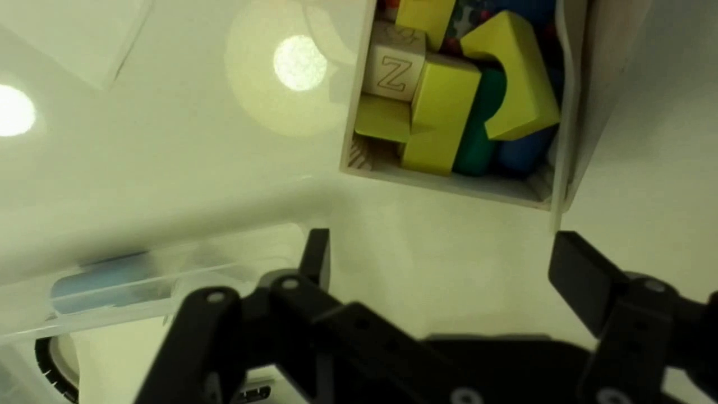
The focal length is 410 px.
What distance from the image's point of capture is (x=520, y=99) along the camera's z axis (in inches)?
8.39

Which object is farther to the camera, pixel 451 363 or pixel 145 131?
pixel 145 131

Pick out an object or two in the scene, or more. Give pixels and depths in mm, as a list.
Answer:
- box [471, 191]: 231 mm
- spoon [566, 123]: 219 mm

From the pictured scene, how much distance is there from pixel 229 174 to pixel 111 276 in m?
0.110

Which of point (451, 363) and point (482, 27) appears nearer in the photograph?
point (451, 363)

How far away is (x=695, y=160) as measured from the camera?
282 mm

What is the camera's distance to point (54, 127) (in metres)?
0.283

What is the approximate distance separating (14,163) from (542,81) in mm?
355

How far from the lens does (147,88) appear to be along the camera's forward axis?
0.270 m

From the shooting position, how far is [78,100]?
0.274m

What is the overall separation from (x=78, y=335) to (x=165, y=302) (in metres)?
0.135

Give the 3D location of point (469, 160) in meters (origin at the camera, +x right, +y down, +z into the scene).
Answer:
(0.064, -0.026, 0.243)

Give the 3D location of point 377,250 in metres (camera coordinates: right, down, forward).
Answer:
(0.013, 0.036, 0.320)

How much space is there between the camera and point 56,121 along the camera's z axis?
28.1 cm

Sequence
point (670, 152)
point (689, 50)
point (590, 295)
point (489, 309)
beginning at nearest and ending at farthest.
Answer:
point (590, 295)
point (689, 50)
point (670, 152)
point (489, 309)

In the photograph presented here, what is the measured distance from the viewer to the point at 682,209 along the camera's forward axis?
0.299m

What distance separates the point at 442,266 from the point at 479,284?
0.116ft

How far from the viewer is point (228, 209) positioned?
307 mm
